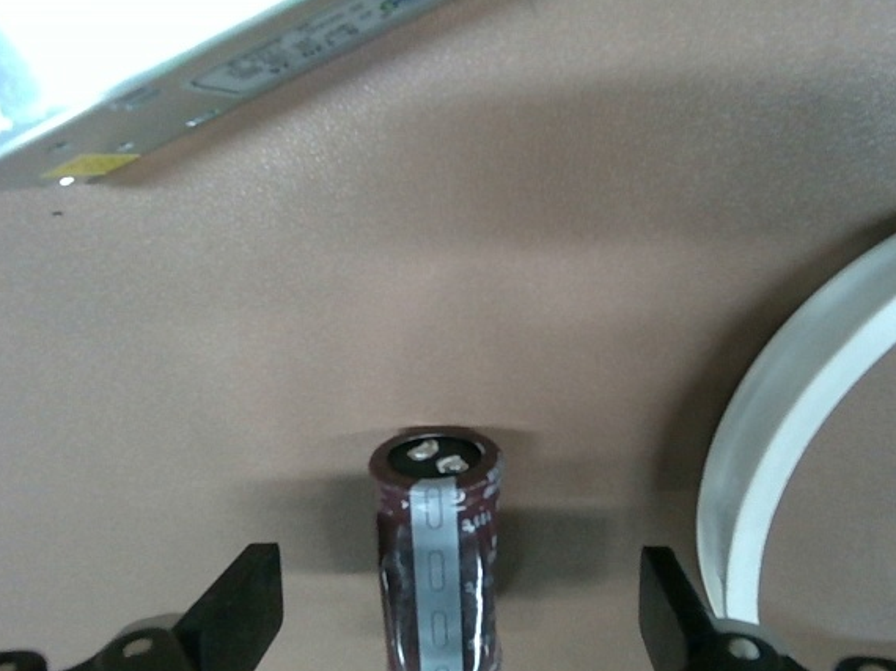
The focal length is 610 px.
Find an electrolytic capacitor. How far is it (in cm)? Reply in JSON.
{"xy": [439, 626], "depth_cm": 13.5}
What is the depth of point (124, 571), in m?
0.168
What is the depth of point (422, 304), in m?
0.141
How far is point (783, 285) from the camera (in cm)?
13.7
